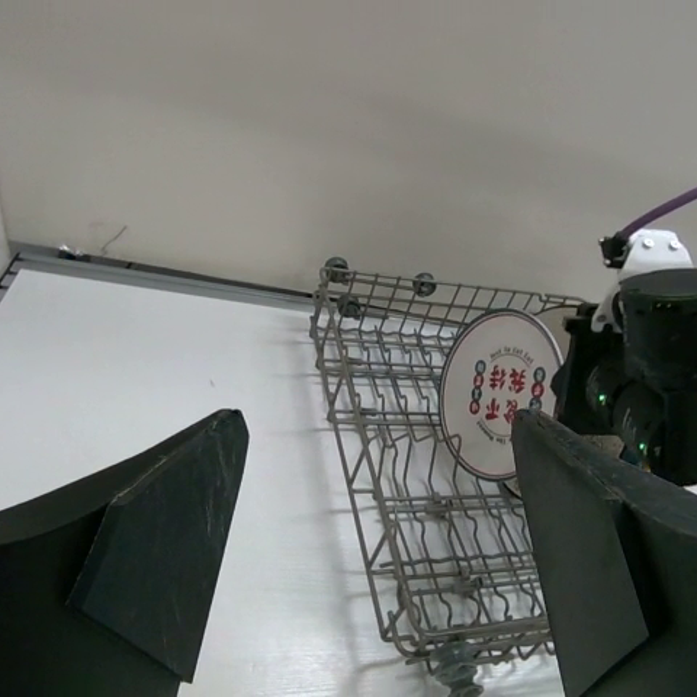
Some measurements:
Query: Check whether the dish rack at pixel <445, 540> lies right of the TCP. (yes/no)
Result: yes
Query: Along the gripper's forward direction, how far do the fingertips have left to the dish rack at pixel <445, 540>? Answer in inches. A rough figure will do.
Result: It's 5 inches.
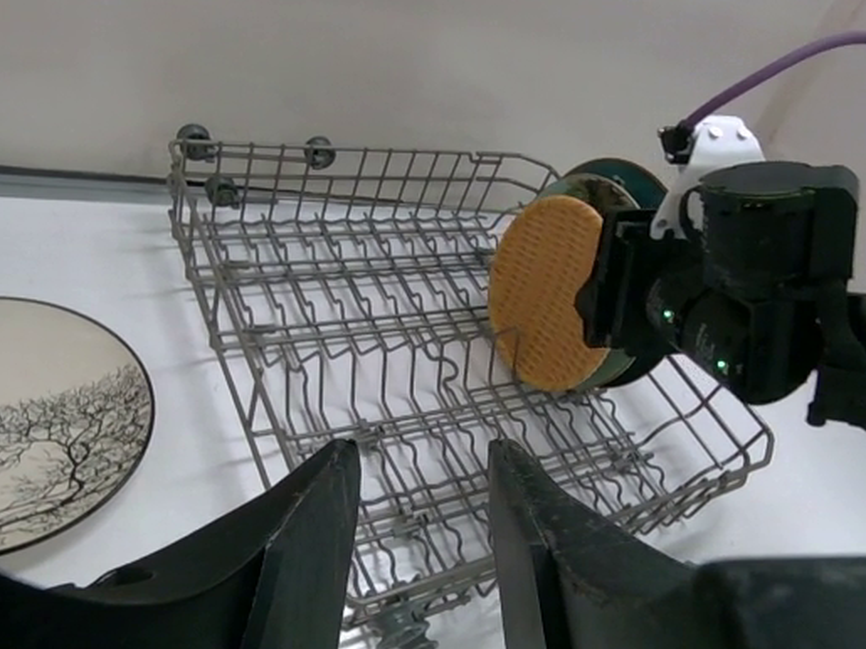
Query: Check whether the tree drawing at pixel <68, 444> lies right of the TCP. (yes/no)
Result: no
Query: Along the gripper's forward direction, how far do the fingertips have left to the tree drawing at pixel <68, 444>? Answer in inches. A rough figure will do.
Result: It's 7 inches.
